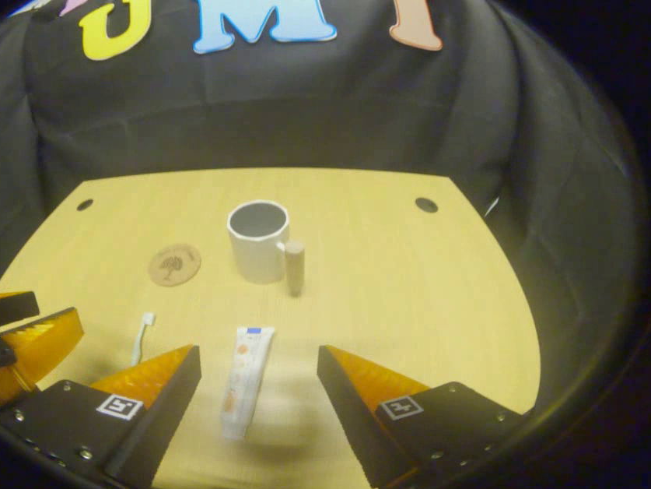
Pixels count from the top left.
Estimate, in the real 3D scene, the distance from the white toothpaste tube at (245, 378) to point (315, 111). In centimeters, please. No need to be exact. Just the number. 62
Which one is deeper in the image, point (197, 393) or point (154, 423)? point (197, 393)
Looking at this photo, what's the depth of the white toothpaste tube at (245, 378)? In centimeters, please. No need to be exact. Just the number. 22
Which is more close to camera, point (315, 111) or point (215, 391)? point (215, 391)
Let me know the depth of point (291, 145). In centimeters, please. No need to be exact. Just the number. 61
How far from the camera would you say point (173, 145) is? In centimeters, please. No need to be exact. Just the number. 58
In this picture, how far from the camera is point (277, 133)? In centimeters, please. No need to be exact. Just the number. 58
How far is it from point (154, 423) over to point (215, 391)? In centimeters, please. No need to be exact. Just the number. 19
